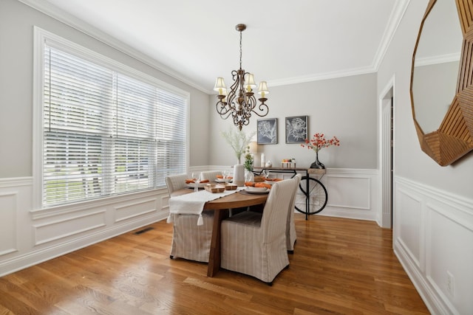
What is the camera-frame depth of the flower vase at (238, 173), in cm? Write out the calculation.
Edges: (238, 164), (238, 186)
Physical size parallel to the image plane ~ 27.5 cm
Apparent size = 186 - 164 = 22 px
Focal length ~ 230 px
Distance = focal length * physical size / apparent size = 230 * 27.5 / 22 = 287.5 cm
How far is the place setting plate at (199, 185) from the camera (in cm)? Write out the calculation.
Edges: (185, 183), (208, 182)
Physical size parallel to the image plane ~ 28.1 cm
Apparent size = sqrt((208 - 185)**2 + (183 - 182)**2) = 23 px
Distance = focal length * physical size / apparent size = 230 * 28.1 / 23 = 281.0 cm
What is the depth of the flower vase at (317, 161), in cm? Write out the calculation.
Edges: (317, 151), (317, 168)
Physical size parallel to the image plane ~ 31.6 cm
Apparent size = 168 - 151 = 17 px
Distance = focal length * physical size / apparent size = 230 * 31.6 / 17 = 427.5 cm
